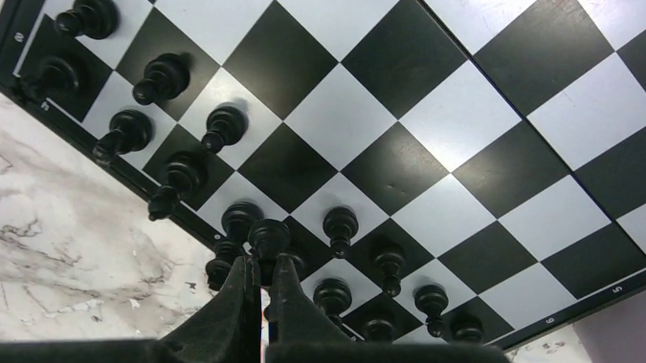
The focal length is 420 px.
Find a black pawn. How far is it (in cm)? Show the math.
Pixel: (89, 20)
Opposite edges: (56, 16), (118, 16)
Span in the image = 118 - 56 = 62 px
Real span: about 2.2 cm
Distance = focal length * real span / span in the image = 420 * 2.2 / 62 = 14.9 cm
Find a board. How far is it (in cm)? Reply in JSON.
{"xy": [463, 109], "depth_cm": 15.3}
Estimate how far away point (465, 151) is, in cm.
16.2
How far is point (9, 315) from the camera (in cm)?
29.5
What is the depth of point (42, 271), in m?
0.264
